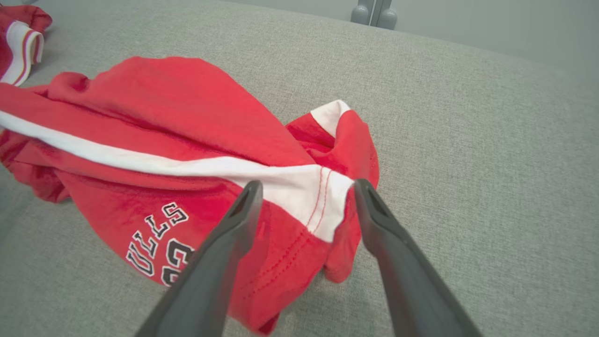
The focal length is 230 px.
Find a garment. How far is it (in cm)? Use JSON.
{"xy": [146, 141], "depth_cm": 13.9}
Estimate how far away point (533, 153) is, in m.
0.207
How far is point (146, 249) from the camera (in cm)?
13.1
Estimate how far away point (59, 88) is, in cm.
14.8
